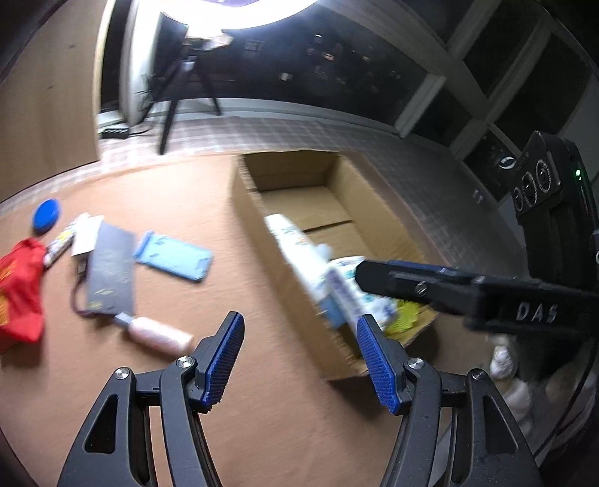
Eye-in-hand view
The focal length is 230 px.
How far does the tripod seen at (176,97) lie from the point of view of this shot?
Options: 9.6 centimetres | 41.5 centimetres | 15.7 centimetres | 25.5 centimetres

25.5 centimetres

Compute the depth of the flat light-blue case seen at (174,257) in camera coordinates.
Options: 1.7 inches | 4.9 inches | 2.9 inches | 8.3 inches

8.3 inches

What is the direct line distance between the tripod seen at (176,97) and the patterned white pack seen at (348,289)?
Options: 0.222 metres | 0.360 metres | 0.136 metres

0.360 metres

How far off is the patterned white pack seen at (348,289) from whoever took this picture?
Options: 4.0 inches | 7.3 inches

7.3 inches

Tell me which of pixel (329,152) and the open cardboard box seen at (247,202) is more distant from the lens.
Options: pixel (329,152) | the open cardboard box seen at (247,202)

pixel (329,152)

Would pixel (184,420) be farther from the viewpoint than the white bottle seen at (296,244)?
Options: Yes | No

No

